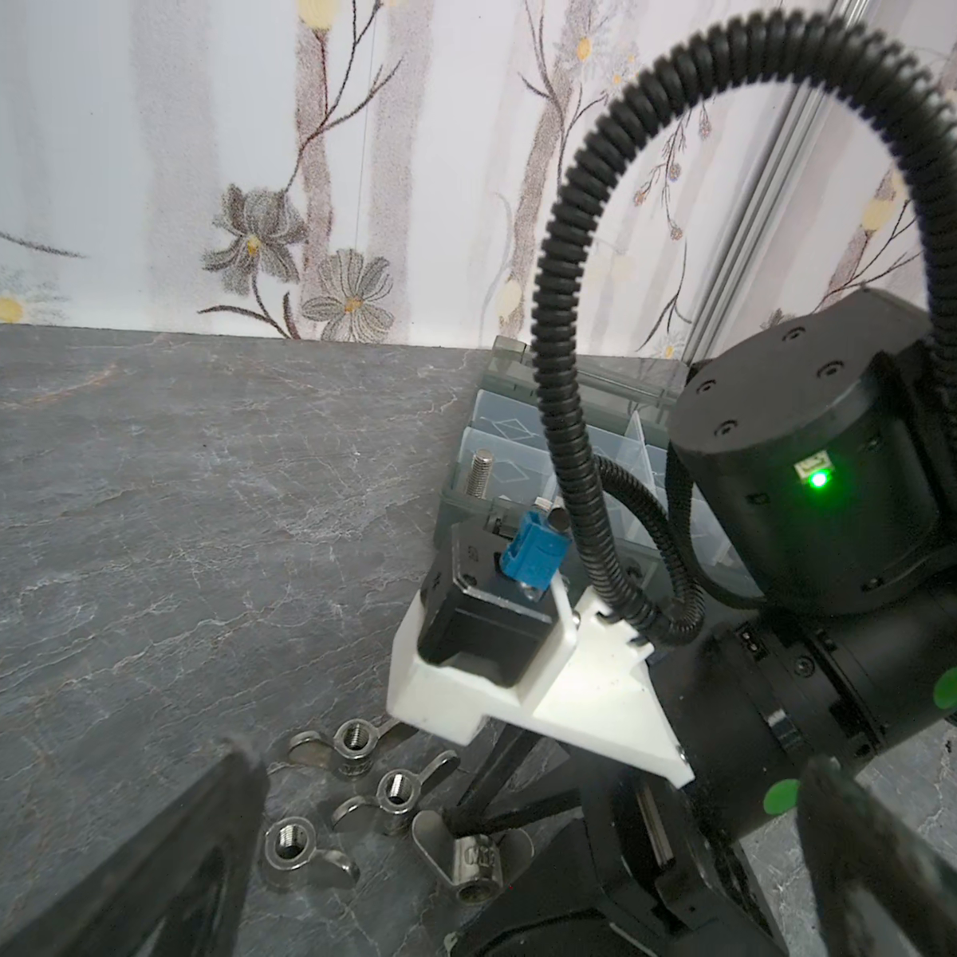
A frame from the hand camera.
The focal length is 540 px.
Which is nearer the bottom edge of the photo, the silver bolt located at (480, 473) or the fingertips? the fingertips
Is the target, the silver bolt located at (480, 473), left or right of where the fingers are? left
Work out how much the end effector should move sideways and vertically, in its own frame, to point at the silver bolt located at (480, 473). 0.030 m left, 0.079 m down
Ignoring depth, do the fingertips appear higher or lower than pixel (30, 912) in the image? higher
